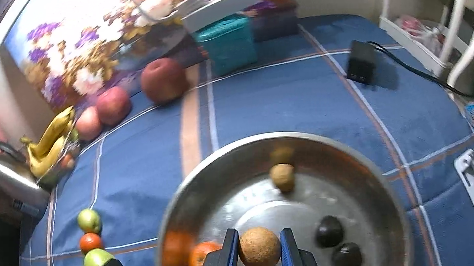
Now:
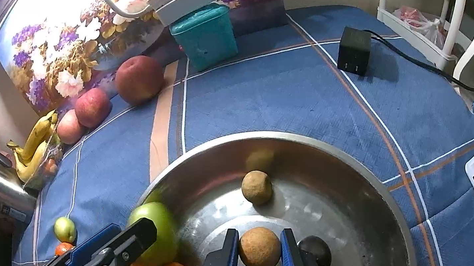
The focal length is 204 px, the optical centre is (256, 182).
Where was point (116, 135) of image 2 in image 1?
[142, 132]
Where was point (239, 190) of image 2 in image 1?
[269, 180]
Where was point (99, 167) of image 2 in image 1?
[126, 161]
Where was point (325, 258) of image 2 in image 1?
[339, 232]
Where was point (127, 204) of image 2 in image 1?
[161, 194]
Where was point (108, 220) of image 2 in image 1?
[139, 210]
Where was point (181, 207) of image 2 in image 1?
[215, 196]
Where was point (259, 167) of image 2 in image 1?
[284, 161]
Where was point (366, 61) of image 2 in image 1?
[370, 72]
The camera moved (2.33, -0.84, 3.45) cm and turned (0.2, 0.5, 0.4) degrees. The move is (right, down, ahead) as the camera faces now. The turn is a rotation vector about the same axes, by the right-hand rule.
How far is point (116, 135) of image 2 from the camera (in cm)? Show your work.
Match in image 1: (142, 132)
Lens distortion: too large to triangulate
Depth by eye ≈ 24.6 cm
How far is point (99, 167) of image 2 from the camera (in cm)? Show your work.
Match in image 1: (126, 161)
Lens distortion: too large to triangulate
Depth by eye ≈ 23.1 cm
